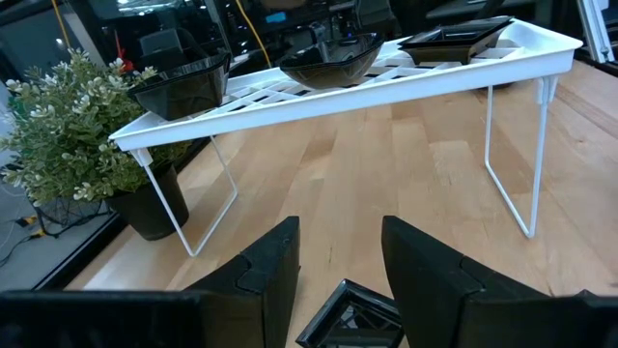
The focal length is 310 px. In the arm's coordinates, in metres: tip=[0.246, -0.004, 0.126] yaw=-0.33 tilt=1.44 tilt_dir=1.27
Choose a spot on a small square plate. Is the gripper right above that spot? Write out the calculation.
Small square plate: pixel (352, 311)
Where the gripper would land: below the image
Gap right in the image ~ -0.009 m
Gap up in the image ~ 0.074 m
Image right, in the arm's axes = (cos(yaw), sin(yaw)) = (cos(-0.33), sin(-0.33)) = (0.946, -0.324)
Image up, in the arm's axes = (-sin(yaw), cos(yaw)) = (0.324, 0.946)
Move = gap right * image right + gap up * image up = -0.009 * (0.946, -0.324) + 0.074 * (0.324, 0.946) = (0.015, 0.073) m
Goal = tip + move = (0.246, -0.004) + (0.015, 0.073) = (0.261, 0.069) m
Length of the move = sqrt(0.015**2 + 0.073**2) = 0.075 m
Lined up (within 0.02 m)? 0.075 >= 0.02, so no
